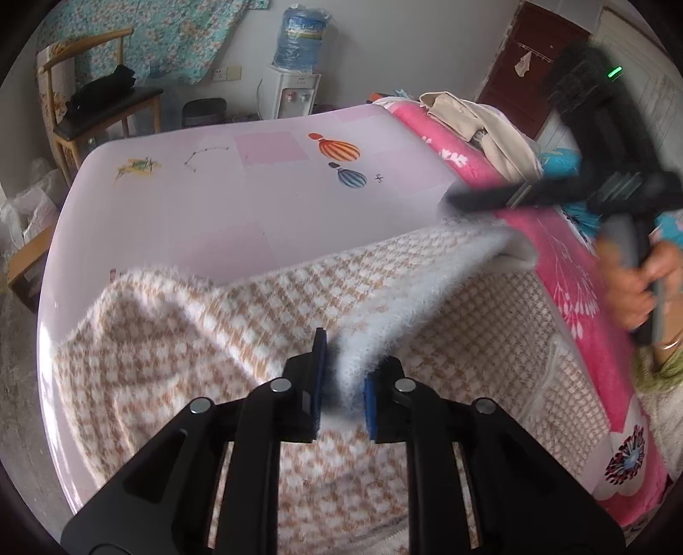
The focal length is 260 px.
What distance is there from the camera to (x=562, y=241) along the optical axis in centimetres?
38.0

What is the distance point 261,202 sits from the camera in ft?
0.88

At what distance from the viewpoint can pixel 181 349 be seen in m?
0.13

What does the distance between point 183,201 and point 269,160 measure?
0.429 feet

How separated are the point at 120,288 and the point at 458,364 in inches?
9.67

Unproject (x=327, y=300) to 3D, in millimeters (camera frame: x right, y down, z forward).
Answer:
(-10, 18, 169)

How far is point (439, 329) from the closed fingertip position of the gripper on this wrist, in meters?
0.09

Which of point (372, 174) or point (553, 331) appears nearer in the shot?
point (553, 331)

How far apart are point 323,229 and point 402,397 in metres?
0.21

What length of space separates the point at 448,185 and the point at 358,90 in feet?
5.74

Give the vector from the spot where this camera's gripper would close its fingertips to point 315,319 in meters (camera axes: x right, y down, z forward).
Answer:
(-0.017, -0.006, 0.028)

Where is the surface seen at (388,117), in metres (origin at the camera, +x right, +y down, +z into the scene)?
(0.088, -0.298, 0.437)

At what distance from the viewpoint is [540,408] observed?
0.537 ft

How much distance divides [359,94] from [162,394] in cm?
209.5

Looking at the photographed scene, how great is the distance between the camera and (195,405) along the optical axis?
63 mm

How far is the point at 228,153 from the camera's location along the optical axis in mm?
306

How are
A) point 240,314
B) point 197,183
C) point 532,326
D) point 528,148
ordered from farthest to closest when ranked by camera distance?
point 528,148 → point 197,183 → point 532,326 → point 240,314

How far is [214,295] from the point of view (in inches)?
5.74

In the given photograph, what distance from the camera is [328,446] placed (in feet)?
0.39

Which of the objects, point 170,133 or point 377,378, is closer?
point 377,378

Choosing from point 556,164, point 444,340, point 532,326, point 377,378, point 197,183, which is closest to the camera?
point 377,378

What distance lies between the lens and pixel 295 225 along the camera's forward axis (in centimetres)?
25.8

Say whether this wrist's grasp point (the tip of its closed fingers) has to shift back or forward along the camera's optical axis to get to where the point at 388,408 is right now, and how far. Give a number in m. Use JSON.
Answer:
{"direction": "back", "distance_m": 0.058}

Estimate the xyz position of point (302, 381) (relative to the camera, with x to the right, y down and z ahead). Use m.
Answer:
(-0.014, 0.036, 0.082)

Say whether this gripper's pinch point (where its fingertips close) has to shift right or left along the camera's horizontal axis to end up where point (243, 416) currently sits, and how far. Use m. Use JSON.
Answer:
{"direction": "left", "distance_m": 0.027}

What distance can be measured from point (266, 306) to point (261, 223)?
0.12m

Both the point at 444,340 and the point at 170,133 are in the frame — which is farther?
the point at 170,133
